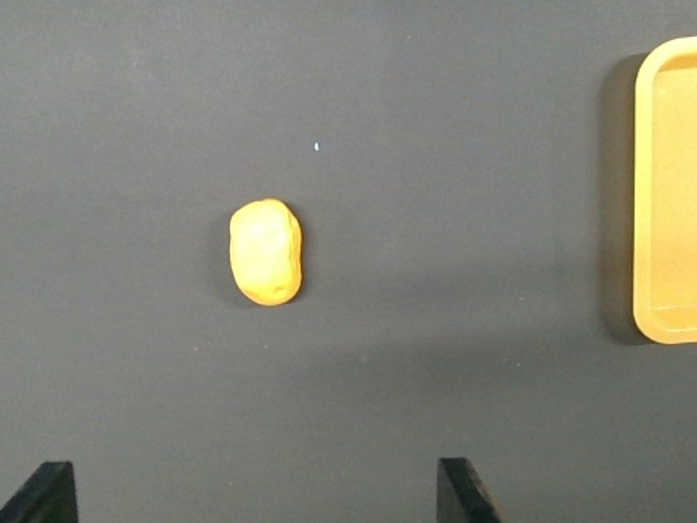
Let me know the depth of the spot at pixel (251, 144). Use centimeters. ~54.5 cm
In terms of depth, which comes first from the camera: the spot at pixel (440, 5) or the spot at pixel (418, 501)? The spot at pixel (440, 5)
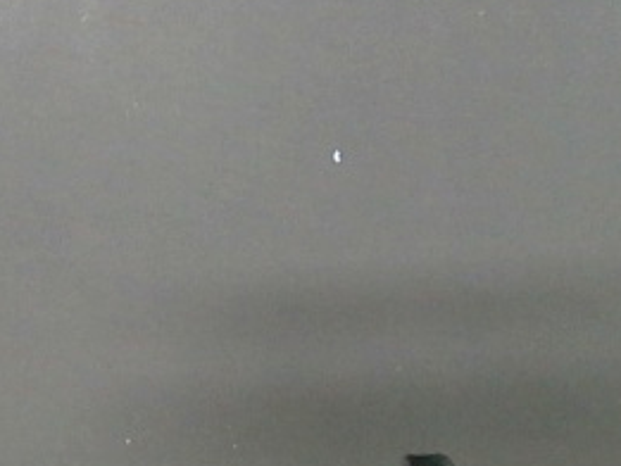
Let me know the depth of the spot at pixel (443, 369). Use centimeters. ~59.3 cm
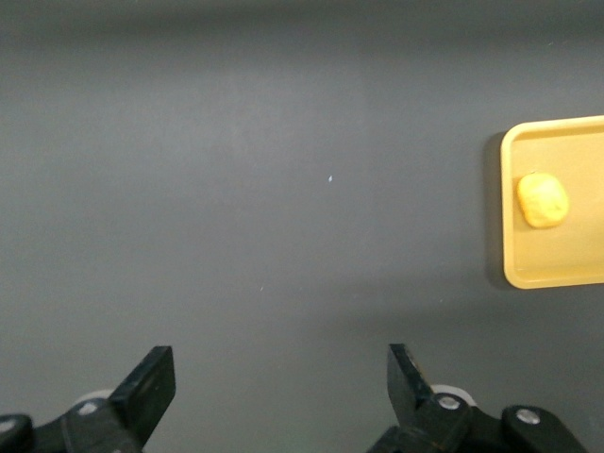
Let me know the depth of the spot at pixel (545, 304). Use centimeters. ~61.8 cm
